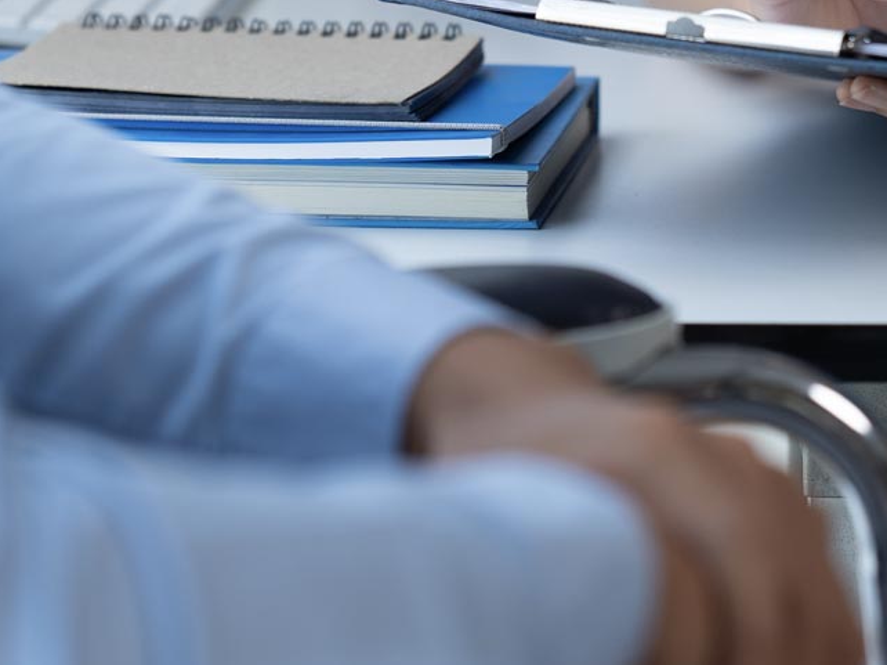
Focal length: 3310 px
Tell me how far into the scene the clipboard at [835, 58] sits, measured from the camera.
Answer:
Depth: 40.7 inches.
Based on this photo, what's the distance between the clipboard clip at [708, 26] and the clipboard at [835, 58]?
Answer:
Looks like 2.3 inches.
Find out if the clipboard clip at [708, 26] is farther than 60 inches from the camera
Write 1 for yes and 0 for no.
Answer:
0
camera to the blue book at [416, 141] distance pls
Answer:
44.5 inches.
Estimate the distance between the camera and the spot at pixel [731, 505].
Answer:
Somewhere near 30.7 inches.
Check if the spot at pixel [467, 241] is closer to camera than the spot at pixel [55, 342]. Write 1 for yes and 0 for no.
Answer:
0
